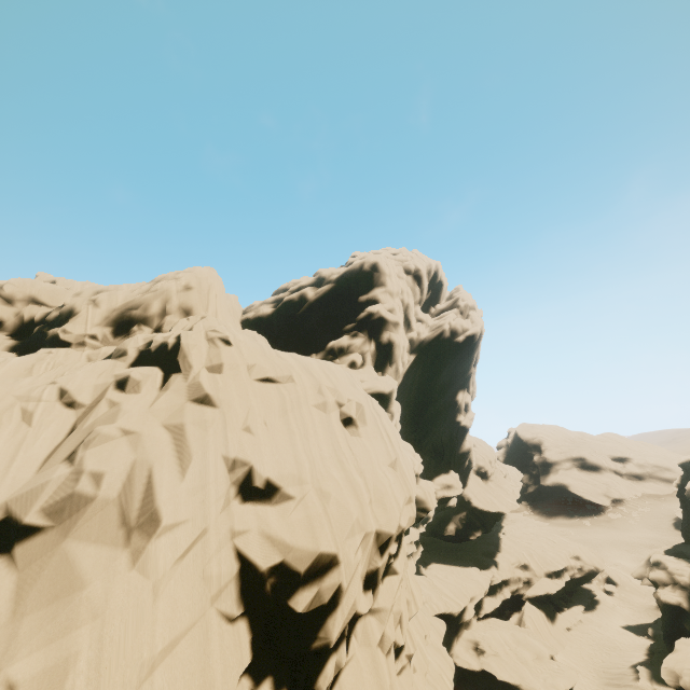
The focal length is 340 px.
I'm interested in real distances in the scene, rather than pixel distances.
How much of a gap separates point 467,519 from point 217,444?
44.8 metres

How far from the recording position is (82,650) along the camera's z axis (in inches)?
258

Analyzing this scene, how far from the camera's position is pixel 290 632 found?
33.7 ft

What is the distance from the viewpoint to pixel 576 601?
150 ft

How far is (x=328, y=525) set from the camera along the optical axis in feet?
37.8

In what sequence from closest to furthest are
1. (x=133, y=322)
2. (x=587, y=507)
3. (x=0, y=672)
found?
(x=0, y=672) → (x=133, y=322) → (x=587, y=507)

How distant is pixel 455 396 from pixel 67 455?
132 feet

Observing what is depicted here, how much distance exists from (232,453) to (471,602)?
125ft

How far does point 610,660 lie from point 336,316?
45.0 metres

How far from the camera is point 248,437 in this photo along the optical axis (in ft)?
39.3

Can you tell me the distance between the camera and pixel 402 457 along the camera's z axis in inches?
670

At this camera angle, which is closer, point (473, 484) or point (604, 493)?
point (473, 484)

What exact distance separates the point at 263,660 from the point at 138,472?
20.9 feet

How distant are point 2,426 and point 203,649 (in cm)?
984

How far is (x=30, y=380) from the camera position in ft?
49.4

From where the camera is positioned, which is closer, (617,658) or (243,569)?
(243,569)

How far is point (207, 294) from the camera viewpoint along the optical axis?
2325 centimetres

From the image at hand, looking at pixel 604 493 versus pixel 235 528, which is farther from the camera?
pixel 604 493

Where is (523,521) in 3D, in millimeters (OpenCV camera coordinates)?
(33456, 33051, 64688)

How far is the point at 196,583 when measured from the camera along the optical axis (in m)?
8.98

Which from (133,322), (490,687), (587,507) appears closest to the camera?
(133,322)

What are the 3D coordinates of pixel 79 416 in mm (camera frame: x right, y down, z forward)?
(-9894, 2669, 12844)

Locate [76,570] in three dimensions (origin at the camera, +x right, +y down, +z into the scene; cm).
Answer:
(-608, 510, 779)
